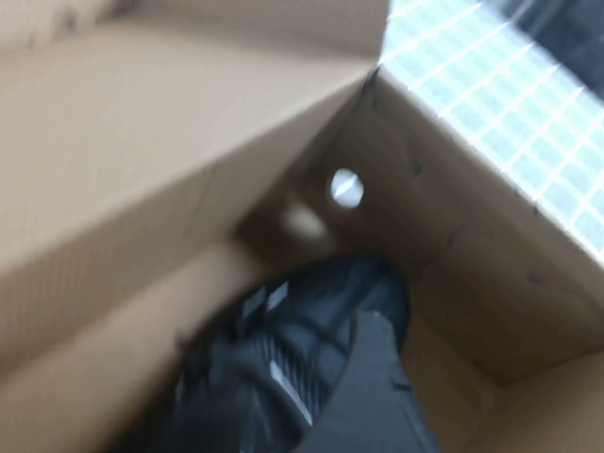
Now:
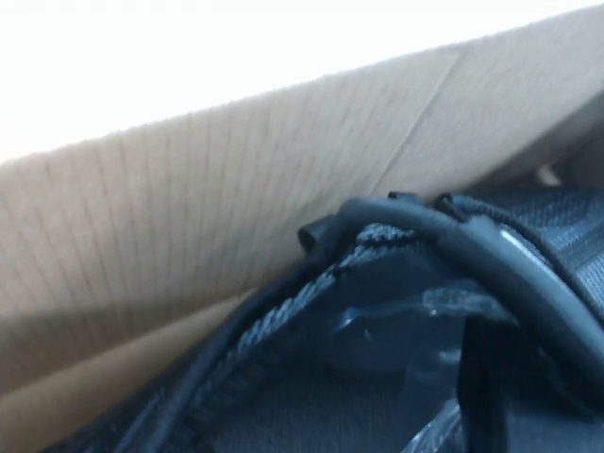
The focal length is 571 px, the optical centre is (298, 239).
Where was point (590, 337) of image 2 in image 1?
on the gripper
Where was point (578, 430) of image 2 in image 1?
on the gripper
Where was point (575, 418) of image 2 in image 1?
on the gripper
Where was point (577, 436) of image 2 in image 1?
on the gripper
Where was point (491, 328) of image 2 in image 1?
on the gripper
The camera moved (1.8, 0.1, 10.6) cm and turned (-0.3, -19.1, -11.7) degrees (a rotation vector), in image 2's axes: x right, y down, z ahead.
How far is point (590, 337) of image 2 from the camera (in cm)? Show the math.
Same point in image 1: it moves with the camera, so can't triangulate
Depth ≈ 9.6 cm
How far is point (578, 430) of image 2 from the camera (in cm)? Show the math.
Same point in image 1: it moves with the camera, so can't triangulate
Depth ≈ 6.7 cm
